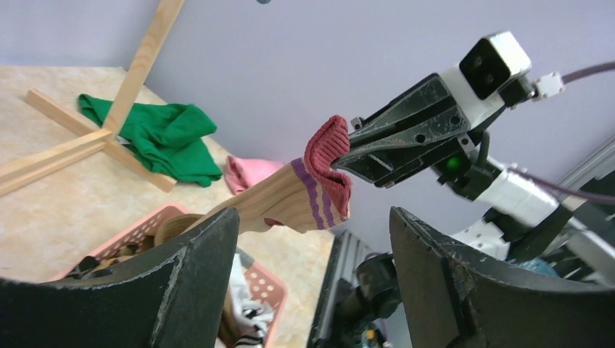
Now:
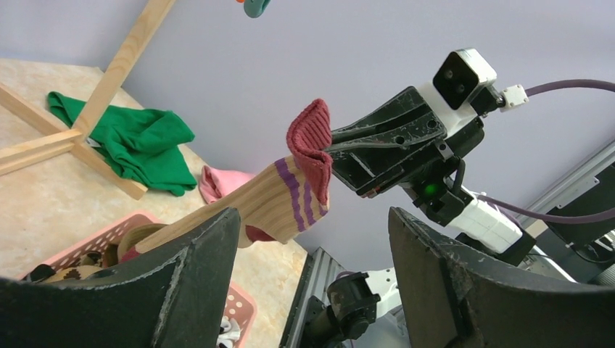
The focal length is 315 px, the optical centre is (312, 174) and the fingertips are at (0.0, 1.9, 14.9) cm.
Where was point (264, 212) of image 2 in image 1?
[282, 207]
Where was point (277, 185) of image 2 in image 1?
[294, 184]
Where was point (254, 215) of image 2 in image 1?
[272, 210]
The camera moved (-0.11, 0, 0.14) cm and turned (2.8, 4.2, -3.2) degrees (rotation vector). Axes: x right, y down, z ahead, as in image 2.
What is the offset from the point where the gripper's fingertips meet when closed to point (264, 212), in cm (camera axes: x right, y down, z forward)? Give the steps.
Match in image 1: (282, 207)
Lens distortion: small
Corrected for the turn = (282, 207) rotated by (-2.8, -4.2, 3.2) degrees = (256, 221)
Shift in y = 221 - 212 = 9 px, too small to triangulate
Depth by eye ~ 26.8 cm
Right of the camera = (x - centre x) * depth / focal length = (264 - 312) * 26.8 / 315 = -4.1 cm
Down from the camera = (y - centre y) * depth / focal length = (212 - 174) * 26.8 / 315 = 3.2 cm
Offset = (right, down, depth) - fingertips = (-4.1, 3.2, 26.8) - (0.0, 1.9, 14.9) = (-4.1, 1.3, 11.9) cm
Between the fingers? no
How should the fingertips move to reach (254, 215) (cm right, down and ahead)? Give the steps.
Match in image 1: (272, 210)
Lens distortion: small
Corrected for the turn = (272, 210) rotated by (-2.8, -4.2, 3.2) degrees = (245, 223)
Shift in x = 245 - 254 = -9 px, too small to triangulate
Depth by eye ~ 27.0 cm
Right of the camera = (x - centre x) * depth / focal length = (254 - 312) * 27.0 / 315 = -5.0 cm
Down from the camera = (y - centre y) * depth / focal length = (215 - 174) * 27.0 / 315 = 3.5 cm
Offset = (right, down, depth) - fingertips = (-5.0, 3.5, 27.0) - (0.0, 1.9, 14.9) = (-5.0, 1.6, 12.1) cm
Between the fingers? no
